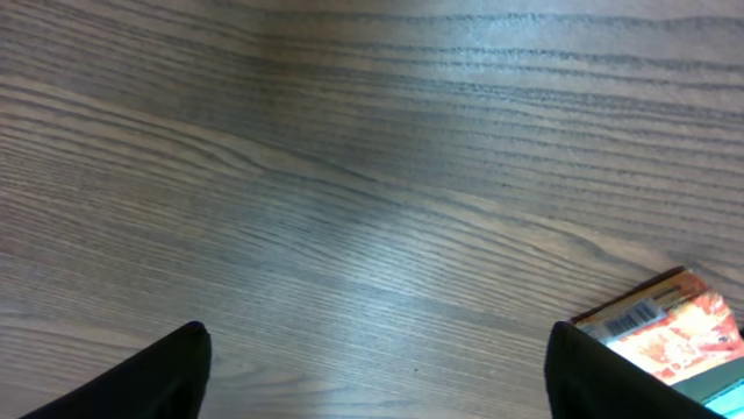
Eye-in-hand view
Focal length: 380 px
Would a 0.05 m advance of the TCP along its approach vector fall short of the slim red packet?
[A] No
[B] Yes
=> B
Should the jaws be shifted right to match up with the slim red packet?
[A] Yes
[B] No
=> A
